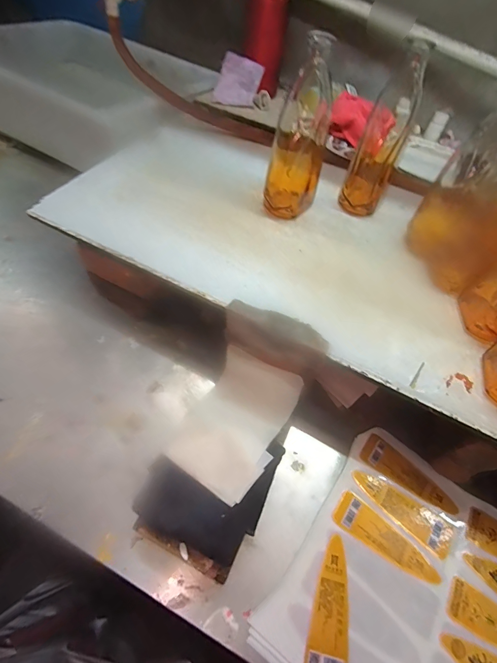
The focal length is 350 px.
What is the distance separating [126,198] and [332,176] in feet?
1.153

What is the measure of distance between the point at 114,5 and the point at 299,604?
2.998 feet

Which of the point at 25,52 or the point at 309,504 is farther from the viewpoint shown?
the point at 25,52

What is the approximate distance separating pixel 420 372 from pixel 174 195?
17.25 inches

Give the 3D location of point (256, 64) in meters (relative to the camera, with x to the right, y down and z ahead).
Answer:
(0.017, -0.573, 0.756)

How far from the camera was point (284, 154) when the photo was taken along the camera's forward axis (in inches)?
20.26

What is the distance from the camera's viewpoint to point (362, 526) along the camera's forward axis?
42.2 centimetres

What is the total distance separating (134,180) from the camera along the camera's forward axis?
0.569 meters

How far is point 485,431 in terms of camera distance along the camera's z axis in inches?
14.50

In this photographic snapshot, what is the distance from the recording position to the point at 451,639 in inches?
14.77

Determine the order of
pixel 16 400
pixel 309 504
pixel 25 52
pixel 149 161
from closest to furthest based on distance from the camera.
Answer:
pixel 309 504 → pixel 16 400 → pixel 149 161 → pixel 25 52

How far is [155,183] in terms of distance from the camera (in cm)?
56.6

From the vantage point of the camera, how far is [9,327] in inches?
21.66

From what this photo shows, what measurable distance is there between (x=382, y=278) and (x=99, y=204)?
1.434ft

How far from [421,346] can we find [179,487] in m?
0.324

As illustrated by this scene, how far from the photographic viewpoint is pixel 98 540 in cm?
39.7

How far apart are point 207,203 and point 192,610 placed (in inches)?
20.76

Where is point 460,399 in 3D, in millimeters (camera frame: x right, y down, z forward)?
(232, 75, 386)

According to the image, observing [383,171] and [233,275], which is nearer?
[233,275]

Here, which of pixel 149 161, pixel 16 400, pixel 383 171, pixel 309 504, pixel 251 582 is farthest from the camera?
pixel 149 161

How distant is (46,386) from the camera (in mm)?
499

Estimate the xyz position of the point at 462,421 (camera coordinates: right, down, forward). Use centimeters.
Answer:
(22.6, 9.5, 37.3)

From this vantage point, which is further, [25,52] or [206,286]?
[25,52]
